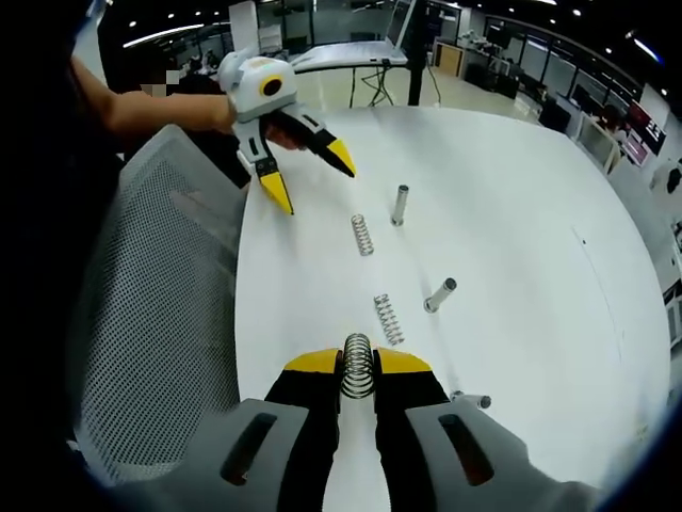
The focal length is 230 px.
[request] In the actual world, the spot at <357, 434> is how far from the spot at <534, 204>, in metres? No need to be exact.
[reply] 0.44
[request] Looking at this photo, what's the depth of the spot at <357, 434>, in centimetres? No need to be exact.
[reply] 16
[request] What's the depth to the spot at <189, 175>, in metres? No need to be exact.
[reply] 0.23
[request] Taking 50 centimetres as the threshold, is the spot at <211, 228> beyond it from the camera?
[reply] No.
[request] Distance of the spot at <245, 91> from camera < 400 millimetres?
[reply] Yes.
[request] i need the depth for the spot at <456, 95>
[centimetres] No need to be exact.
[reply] 250
